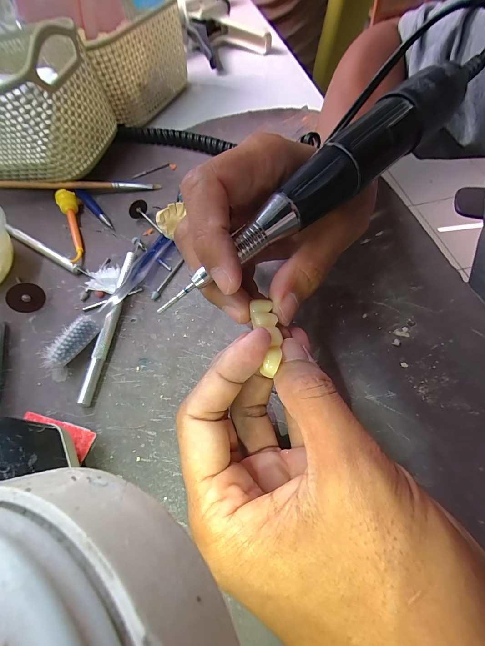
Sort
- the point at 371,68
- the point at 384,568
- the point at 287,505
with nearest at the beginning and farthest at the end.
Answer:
the point at 384,568
the point at 287,505
the point at 371,68

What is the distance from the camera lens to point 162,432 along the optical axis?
0.533 ft

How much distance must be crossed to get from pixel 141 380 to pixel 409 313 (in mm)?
173

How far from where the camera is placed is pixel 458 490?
0.135 m

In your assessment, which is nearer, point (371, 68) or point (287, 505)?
point (287, 505)

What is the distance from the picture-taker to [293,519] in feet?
0.287

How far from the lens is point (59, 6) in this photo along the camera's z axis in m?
0.326

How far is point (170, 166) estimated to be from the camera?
299 millimetres

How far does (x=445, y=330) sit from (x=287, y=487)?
0.143 meters

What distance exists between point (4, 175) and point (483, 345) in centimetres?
42.2

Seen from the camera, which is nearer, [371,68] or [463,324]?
[463,324]

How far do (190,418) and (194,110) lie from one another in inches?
15.59

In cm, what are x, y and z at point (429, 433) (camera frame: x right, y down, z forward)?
(9.5, 5.6, 14.8)

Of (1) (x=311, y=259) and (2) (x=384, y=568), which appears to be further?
(1) (x=311, y=259)

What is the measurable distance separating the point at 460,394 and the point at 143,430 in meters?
0.174

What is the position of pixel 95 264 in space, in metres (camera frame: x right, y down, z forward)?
(-0.121, -0.048, 0.240)

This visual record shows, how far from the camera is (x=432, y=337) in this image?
0.573 ft

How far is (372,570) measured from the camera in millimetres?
71

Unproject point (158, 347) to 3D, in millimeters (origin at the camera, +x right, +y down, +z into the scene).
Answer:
(-55, 16, 191)

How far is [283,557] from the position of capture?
3.23 inches

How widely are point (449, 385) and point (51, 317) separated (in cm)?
26.2

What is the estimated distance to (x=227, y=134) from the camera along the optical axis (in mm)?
318

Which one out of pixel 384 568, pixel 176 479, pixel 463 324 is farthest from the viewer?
pixel 463 324
